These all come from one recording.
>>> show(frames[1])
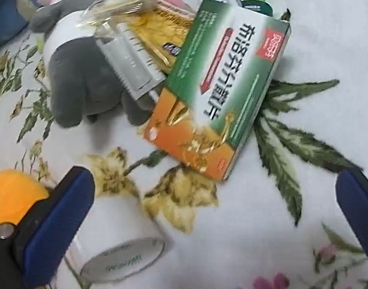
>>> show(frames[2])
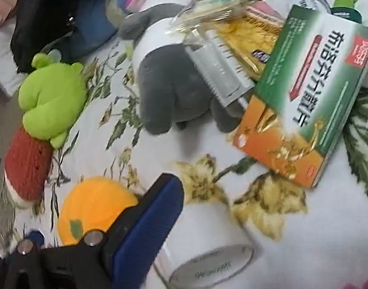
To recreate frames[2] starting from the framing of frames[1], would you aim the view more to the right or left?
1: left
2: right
1: left
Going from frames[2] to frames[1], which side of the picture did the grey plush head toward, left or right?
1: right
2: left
2: left
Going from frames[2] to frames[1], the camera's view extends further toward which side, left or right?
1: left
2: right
2: right
